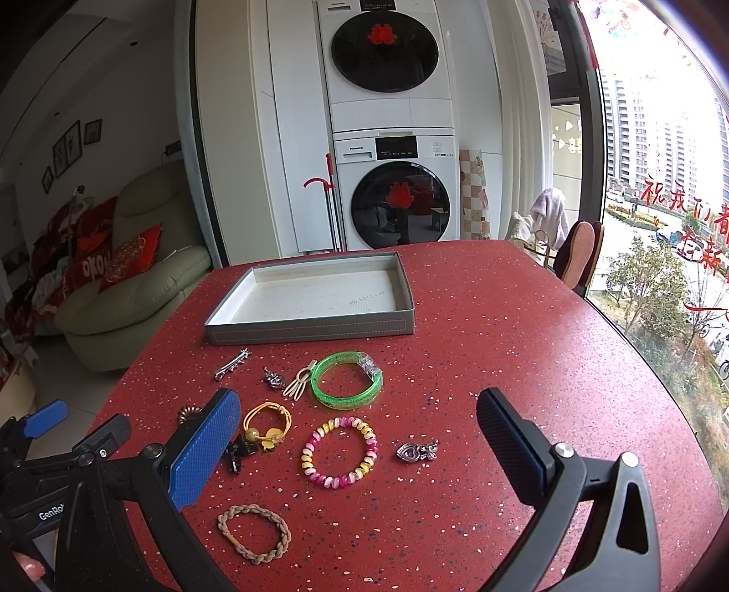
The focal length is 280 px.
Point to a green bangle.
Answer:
(318,380)

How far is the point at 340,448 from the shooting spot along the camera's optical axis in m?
0.226

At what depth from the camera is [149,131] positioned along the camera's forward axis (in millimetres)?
1422

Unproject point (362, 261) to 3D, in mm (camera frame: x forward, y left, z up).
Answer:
(523, -11, 94)

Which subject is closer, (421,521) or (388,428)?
(421,521)

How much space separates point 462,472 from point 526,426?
150 millimetres

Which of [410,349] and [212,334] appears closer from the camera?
[410,349]

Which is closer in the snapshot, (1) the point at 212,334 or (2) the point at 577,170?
(1) the point at 212,334

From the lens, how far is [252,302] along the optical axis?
474 mm

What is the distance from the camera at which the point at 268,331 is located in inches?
13.99

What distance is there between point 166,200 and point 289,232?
837mm

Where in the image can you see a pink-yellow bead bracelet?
(337, 481)

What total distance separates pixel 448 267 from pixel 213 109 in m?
1.103

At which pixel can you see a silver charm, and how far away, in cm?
(274,378), 30.2 cm

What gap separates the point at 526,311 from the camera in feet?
1.189

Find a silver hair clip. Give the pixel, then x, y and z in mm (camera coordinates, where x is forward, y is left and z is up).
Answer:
(233,364), at (328, 157, -68)

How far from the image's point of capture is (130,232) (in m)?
1.257

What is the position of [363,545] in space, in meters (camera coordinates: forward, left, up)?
(0.148, -0.005, -0.167)

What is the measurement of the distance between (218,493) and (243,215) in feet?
3.647

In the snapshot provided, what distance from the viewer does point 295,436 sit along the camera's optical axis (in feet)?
0.788

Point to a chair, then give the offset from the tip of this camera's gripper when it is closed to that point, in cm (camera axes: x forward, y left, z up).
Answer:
(581, 255), offset (53.4, -71.0, 21.4)

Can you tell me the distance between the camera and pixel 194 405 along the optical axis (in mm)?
277

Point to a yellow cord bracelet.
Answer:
(269, 405)
